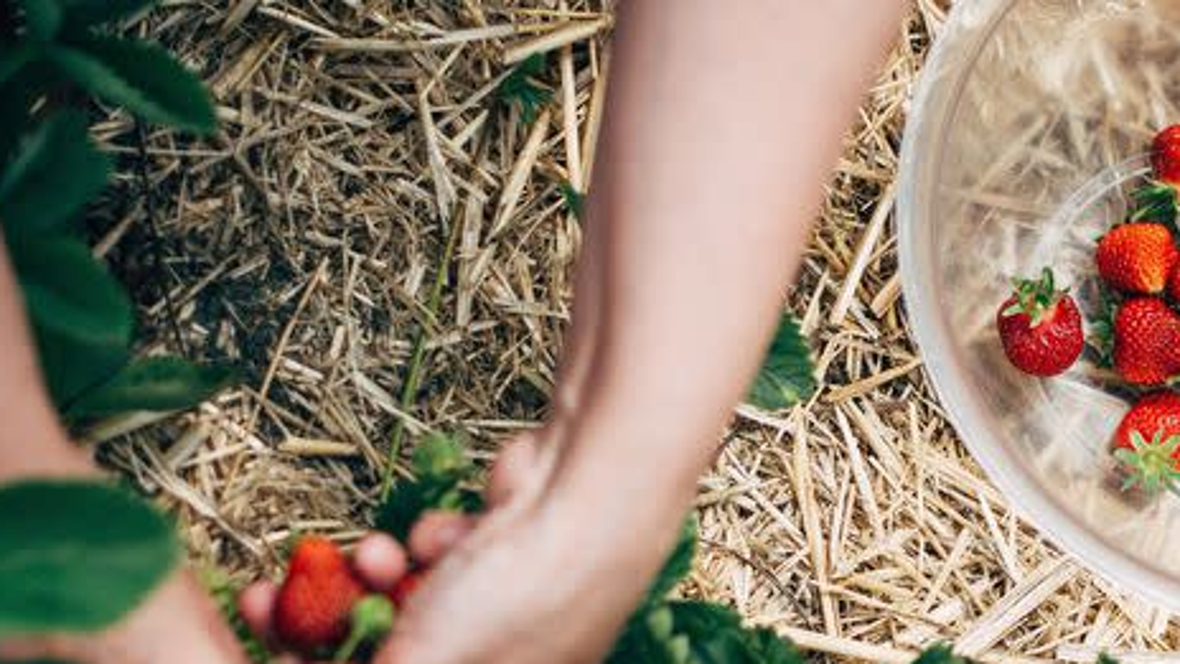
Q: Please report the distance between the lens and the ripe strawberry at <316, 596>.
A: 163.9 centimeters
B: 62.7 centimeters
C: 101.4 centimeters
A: B
